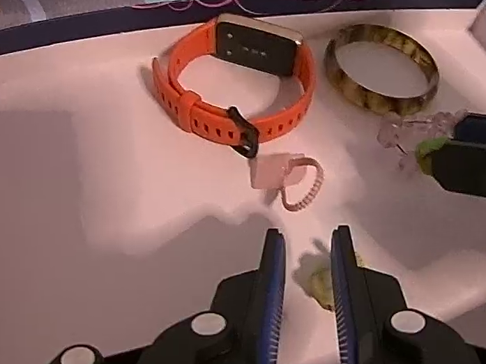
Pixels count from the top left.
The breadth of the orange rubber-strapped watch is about 68 mm.
